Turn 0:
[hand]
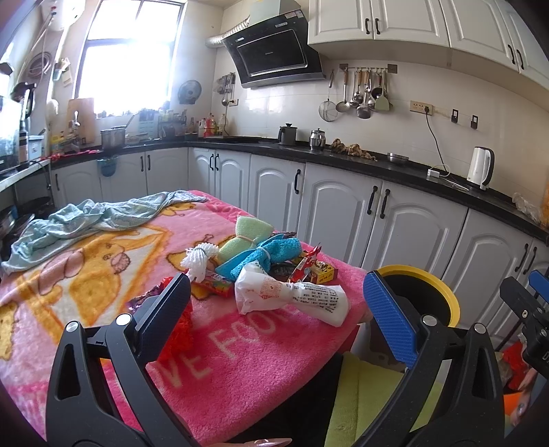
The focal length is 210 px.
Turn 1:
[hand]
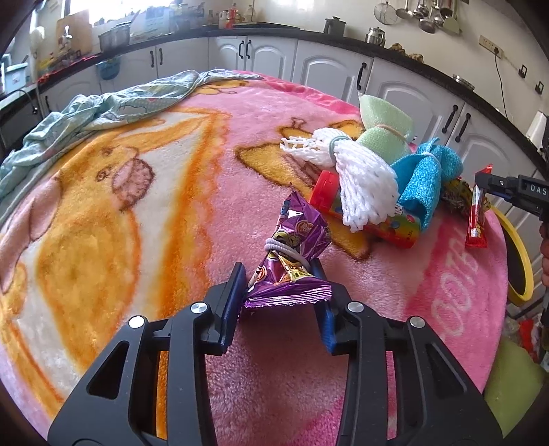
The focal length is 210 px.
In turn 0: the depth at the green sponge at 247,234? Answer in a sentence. It's roughly 0.430 m from the lens.
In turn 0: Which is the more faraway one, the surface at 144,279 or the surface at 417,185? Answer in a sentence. The surface at 417,185 is further away.
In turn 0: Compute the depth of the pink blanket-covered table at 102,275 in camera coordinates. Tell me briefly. Somewhere near 0.306 m.
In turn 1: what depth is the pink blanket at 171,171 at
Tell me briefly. About 0.182 m.
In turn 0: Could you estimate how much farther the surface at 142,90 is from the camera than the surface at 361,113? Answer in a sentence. My estimate is 0.325 m.
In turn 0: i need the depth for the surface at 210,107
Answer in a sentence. It's 2.245 m away.
